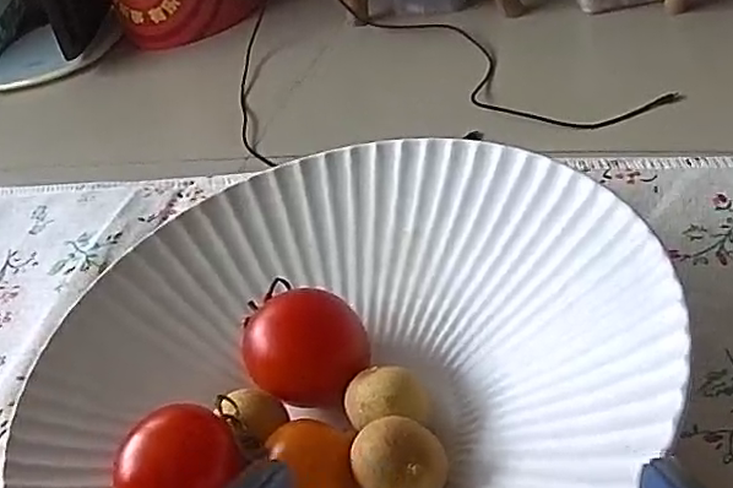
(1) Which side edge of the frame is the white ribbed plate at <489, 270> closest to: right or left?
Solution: Right.
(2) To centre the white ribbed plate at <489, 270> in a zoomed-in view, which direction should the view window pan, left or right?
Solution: Right.
